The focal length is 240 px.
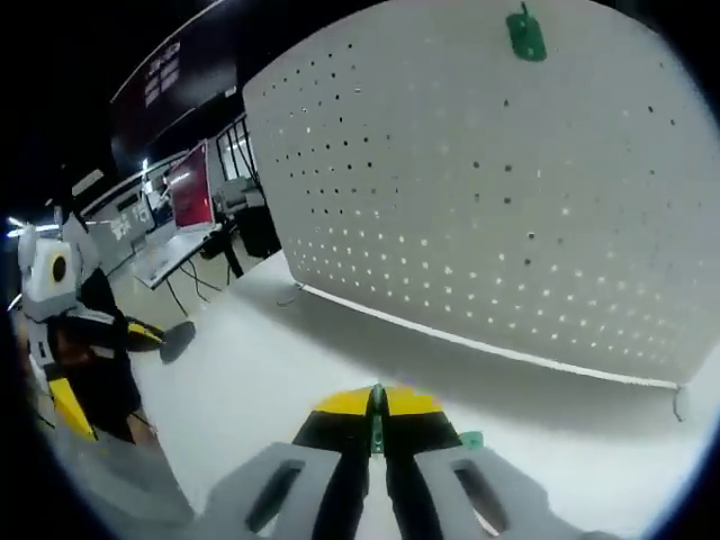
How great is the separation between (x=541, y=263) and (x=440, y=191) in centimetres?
11.0

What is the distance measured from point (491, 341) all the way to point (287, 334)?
0.281 metres

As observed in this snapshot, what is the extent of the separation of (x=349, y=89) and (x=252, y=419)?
1.214 feet

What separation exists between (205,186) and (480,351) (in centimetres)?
70.6

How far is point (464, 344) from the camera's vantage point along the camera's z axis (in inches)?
10.70

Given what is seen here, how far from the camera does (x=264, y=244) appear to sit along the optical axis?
97.55 inches

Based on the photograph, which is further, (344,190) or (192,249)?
(192,249)

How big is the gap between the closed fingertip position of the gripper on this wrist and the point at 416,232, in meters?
0.146

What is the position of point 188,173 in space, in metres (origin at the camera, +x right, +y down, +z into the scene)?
(-0.564, -0.312, 0.507)

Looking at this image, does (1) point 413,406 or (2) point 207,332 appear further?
(2) point 207,332

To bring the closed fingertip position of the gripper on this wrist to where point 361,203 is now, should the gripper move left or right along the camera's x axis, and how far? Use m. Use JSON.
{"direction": "left", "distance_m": 0.025}

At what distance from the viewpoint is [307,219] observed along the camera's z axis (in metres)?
0.316

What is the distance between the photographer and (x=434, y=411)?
79 mm

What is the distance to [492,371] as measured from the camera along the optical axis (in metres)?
0.231

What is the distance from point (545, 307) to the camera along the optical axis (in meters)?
0.186

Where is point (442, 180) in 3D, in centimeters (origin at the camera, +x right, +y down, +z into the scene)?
(5.8, -8.2, 18.5)

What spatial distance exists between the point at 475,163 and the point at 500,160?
21mm

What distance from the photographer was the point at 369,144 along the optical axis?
202 mm

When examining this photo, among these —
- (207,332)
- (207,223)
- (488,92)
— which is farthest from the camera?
(207,223)

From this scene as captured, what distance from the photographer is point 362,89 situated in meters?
0.170

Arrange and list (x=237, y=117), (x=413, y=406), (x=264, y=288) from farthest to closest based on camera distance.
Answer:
1. (x=237, y=117)
2. (x=264, y=288)
3. (x=413, y=406)

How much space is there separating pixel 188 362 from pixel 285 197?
0.325m

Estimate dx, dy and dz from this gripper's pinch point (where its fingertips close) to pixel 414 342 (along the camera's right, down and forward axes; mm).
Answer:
(39, 28, 163)

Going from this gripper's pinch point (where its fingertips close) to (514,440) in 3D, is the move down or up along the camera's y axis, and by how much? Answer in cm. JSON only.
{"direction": "down", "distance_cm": 10.1}

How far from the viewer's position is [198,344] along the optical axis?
0.333 m

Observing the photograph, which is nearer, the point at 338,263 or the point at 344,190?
the point at 344,190

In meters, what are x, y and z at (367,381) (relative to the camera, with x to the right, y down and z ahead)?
(-0.008, 0.120, 0.253)
